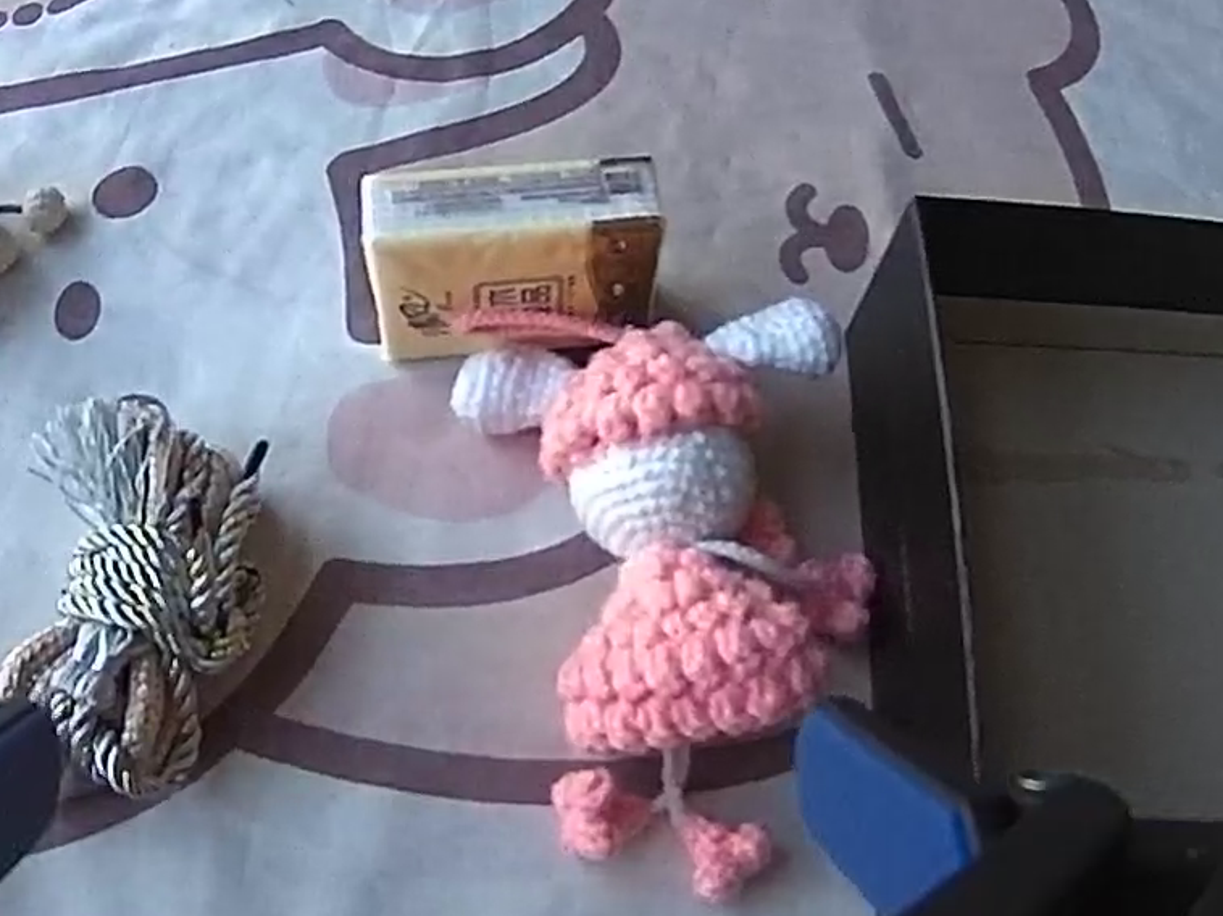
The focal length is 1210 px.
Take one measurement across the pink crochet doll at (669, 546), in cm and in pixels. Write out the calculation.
Actual size ~ 13.7 cm
Edge pixels: (641, 329), (716, 900)
Size in the image = sqrt((716 - 641)**2 + (900 - 329)**2) = 576 px
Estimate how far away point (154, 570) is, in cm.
28.0
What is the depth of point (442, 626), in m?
0.304
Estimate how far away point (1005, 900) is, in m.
0.069
